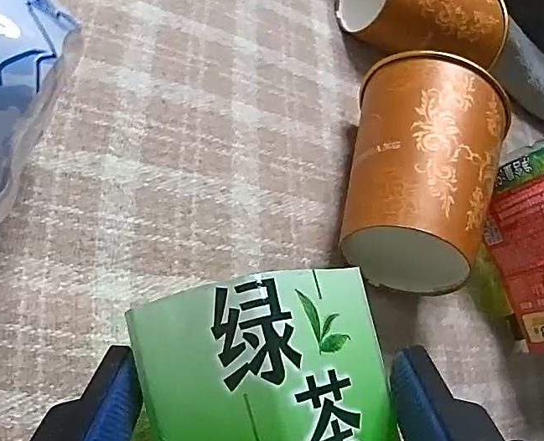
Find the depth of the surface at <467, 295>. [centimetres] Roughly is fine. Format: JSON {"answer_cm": 25}
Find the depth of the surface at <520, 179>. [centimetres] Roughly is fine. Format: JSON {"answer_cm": 22}
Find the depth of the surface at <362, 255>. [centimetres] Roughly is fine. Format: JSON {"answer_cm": 20}
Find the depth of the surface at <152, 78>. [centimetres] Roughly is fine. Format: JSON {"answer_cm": 19}
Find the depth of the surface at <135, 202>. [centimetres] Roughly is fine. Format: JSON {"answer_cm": 16}
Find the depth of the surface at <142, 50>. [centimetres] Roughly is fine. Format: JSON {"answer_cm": 19}
